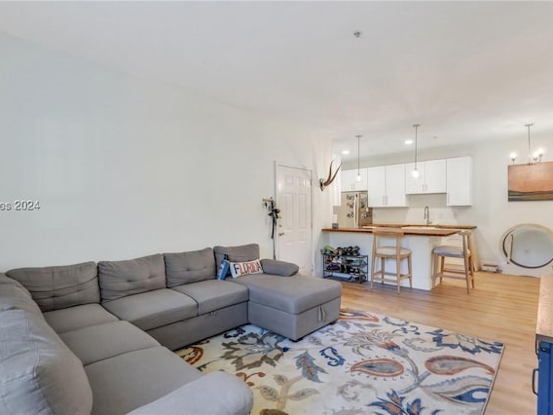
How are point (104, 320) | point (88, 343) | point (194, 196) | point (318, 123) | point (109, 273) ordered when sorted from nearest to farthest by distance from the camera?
1. point (88, 343)
2. point (104, 320)
3. point (109, 273)
4. point (194, 196)
5. point (318, 123)

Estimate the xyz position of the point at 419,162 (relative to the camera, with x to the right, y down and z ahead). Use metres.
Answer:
(3.12, -0.99, 6.61)

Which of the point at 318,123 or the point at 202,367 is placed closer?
the point at 202,367

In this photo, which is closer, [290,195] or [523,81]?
[523,81]

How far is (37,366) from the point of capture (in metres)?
0.89

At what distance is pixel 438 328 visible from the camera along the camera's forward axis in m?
3.14

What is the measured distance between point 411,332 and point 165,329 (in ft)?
7.73

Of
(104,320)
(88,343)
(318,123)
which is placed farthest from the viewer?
(318,123)

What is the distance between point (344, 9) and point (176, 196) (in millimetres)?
2427

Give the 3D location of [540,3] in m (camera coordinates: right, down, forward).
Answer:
(1.75, -1.35, 2.01)

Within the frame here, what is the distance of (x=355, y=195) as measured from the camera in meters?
6.73

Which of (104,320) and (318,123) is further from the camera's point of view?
(318,123)

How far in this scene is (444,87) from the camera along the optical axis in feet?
10.9

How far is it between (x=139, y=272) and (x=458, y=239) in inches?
233

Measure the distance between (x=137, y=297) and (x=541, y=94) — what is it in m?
4.94

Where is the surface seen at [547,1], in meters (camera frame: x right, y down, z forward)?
(1.78, -1.35, 1.99)

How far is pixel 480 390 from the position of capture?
2096mm

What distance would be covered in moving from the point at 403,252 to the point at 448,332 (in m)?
1.66

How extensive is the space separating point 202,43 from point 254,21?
0.53 metres

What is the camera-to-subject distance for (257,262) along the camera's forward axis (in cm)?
379

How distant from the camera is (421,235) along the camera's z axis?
177 inches

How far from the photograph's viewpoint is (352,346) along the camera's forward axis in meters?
2.75

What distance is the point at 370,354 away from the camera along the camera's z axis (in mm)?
2602
